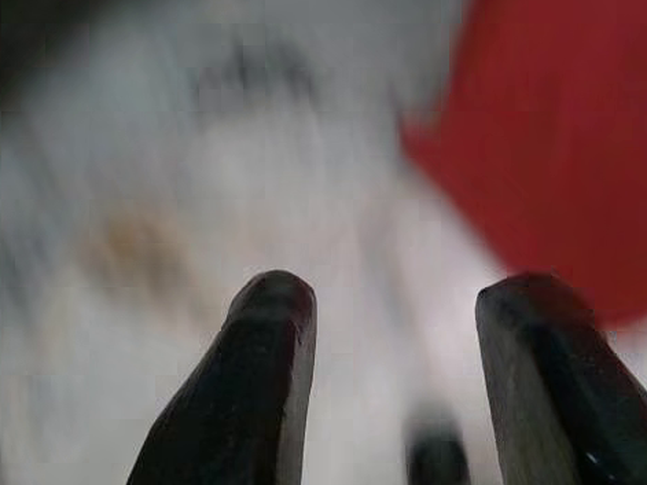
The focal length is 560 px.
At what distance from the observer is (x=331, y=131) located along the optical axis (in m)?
0.70

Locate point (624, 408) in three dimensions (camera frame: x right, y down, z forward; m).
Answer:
(0.033, 0.018, 0.059)

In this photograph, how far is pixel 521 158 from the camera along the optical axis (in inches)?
19.48

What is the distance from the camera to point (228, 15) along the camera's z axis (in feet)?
2.66

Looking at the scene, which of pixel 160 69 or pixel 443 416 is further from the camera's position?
pixel 160 69

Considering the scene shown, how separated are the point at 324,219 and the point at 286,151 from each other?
0.11 m

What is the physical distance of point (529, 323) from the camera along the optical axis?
76mm

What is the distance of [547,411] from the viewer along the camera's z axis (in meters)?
0.06

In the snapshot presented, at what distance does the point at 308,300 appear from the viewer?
9.3 cm

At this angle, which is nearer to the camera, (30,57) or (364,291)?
(364,291)

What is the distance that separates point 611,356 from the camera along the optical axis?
6.7 centimetres

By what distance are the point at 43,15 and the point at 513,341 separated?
0.88 metres

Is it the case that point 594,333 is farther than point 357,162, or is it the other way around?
point 357,162

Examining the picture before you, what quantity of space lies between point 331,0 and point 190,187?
1.090 feet

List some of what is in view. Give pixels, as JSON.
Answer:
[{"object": "pillow", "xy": [628, 116]}]

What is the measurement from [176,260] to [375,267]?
0.804 ft

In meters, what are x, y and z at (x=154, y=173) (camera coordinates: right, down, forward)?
(-0.224, -0.091, 0.760)

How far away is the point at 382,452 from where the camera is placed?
0.58 metres
